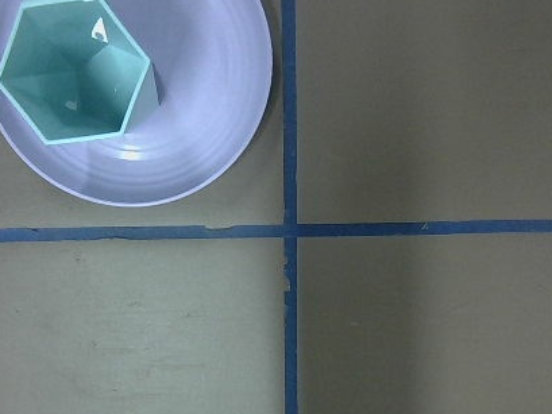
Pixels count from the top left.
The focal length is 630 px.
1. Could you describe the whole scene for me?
A round, pale purple plate is partly visible in the upper left corner, with an open teal container with flat sides sitting on it. The rest of the view is a worn grey-brown surface, divided into four areas by a vertical and a horizontal blue line. Apart from the plate and the container, the surface is bare.
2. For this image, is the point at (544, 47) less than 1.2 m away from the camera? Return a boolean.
True
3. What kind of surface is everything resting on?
A grey-brown surface with blue lines
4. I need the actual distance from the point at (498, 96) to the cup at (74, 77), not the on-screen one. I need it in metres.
Around 0.310 m
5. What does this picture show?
A teal, angular-sided cup sits on a pale purple plate in the upper left of a grey-brown surface marked with crossing blue lines.
